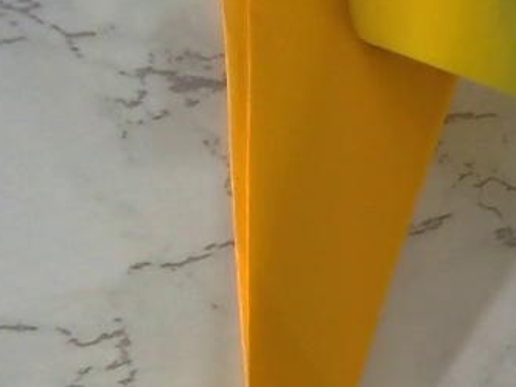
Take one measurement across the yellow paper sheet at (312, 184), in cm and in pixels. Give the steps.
Real size ≈ 2.7 cm
Opposite edges: (234, 188), (422, 179)
Apparent size = sqrt((422 - 234)^2 + (188 - 179)^2) = 188 px
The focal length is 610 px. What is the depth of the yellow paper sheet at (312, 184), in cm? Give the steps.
Distance = focal length * real size / apparent size = 610 * 2.7 / 188 = 8.8 cm
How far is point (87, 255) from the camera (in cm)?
7.3
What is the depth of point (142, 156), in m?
0.074
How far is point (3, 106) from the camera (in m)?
0.067
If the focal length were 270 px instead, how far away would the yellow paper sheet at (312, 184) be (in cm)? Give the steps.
Distance = focal length * real size / apparent size = 270 * 2.7 / 188 = 3.9 cm
